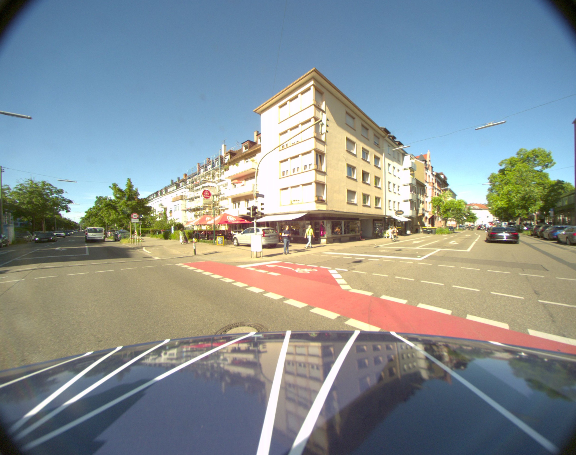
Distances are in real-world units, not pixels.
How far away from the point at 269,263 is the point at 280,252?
3.69m

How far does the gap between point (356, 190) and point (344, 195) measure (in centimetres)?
294

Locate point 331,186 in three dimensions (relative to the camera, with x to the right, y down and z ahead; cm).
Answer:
(400, -408, 1909)

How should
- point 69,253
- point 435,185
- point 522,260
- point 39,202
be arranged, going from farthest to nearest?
point 435,185 > point 39,202 > point 69,253 > point 522,260

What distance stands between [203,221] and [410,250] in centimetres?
2083

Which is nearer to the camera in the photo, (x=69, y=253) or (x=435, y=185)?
(x=69, y=253)

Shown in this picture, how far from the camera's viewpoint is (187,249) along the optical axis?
16.6 m

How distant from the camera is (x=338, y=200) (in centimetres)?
1998

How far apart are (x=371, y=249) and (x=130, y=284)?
14.4 m

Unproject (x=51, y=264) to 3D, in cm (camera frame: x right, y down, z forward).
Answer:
(-1175, 171, 1000)

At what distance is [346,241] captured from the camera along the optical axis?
21122 millimetres

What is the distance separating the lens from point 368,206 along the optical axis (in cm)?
2501

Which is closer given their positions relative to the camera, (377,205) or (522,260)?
(522,260)

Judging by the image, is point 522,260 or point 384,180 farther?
point 384,180

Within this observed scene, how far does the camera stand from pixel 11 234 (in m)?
23.5

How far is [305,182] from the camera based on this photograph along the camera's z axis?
19.3 meters

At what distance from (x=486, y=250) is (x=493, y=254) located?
1.97 meters

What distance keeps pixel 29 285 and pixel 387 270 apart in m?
11.8

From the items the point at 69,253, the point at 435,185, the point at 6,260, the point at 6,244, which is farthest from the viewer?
the point at 435,185

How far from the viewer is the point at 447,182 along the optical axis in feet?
232

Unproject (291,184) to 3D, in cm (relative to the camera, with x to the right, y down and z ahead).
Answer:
(21, -402, 1782)

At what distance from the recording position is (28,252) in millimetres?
15674

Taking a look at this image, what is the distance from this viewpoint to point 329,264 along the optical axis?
939 cm
